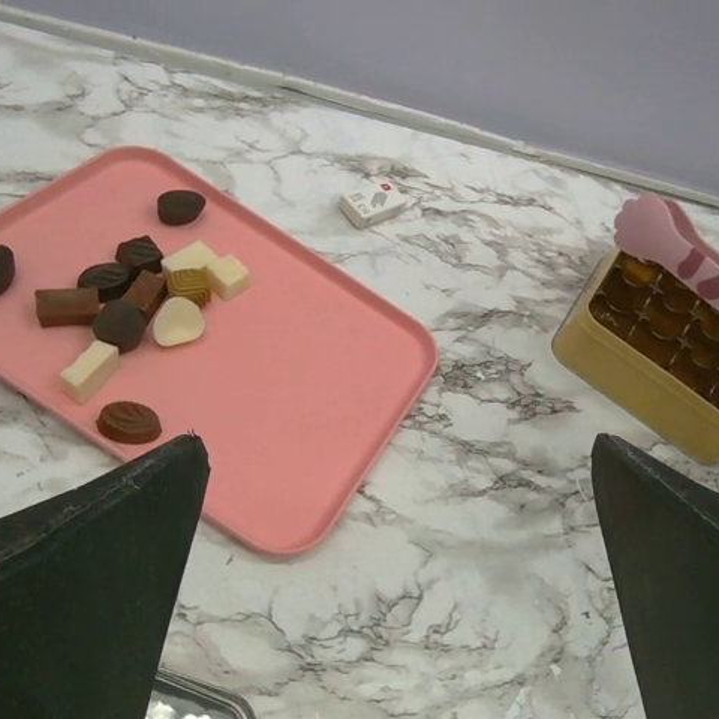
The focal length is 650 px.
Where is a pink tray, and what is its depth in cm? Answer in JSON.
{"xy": [297, 382], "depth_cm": 45.9}
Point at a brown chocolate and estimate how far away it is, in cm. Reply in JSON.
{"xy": [63, 306], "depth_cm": 40.9}
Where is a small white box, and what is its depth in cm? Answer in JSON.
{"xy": [372, 202], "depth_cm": 57.3}
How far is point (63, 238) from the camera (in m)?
0.454
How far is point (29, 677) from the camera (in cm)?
8.2
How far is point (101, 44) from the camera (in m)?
0.584
